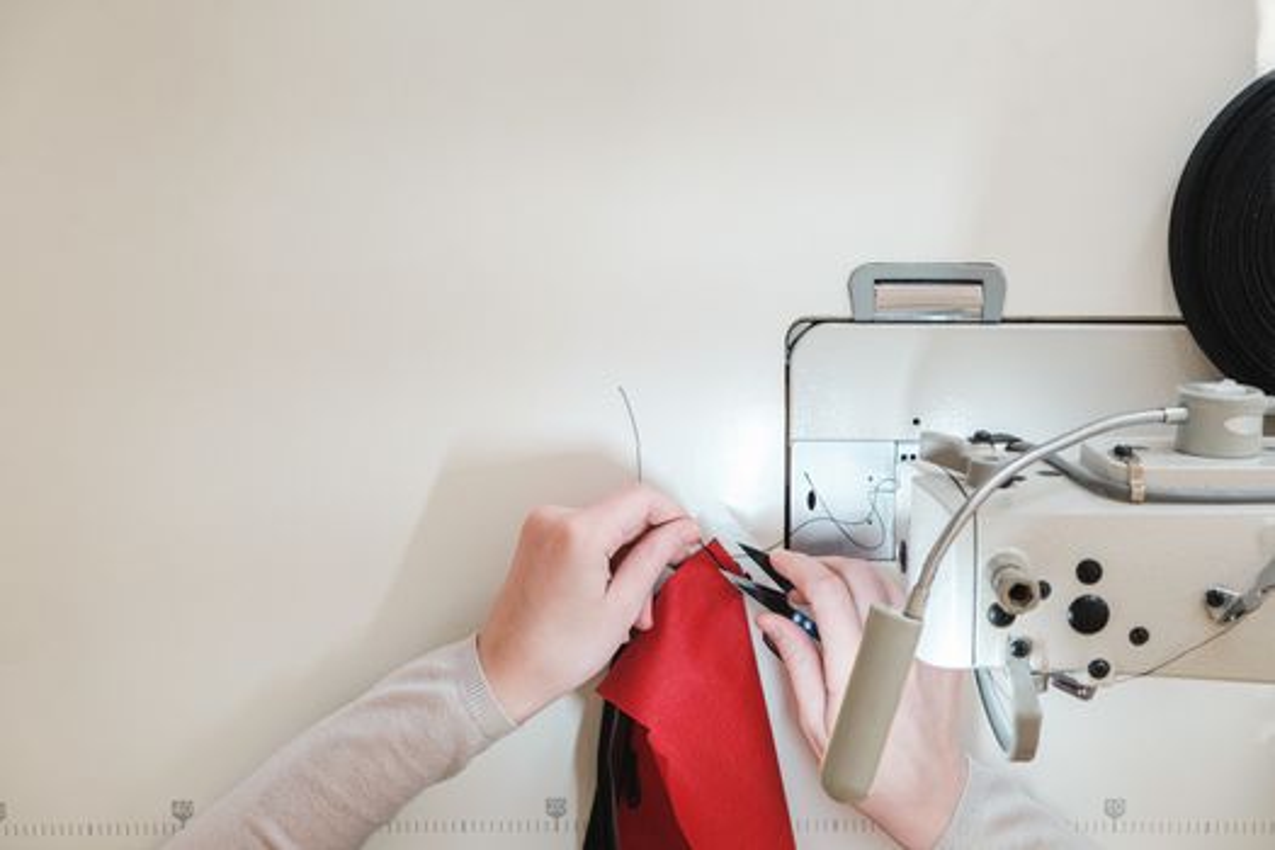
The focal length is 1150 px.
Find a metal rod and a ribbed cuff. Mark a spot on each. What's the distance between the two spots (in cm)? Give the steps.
Metal rod: at (1009, 474), depth ~ 47.7 cm
Ribbed cuff: at (479, 693), depth ~ 63.1 cm
Offset in the image plane ~ 27.3 cm
Depth offset = 63.1 - 47.7 = 15.4 cm
Total distance = sqrt(offset in the image plane**2 + depth offset**2) = sqrt(27.3**2 + 15.4**2) = 31.3 cm
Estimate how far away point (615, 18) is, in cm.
65.2
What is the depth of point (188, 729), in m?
0.710
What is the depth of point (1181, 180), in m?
0.647
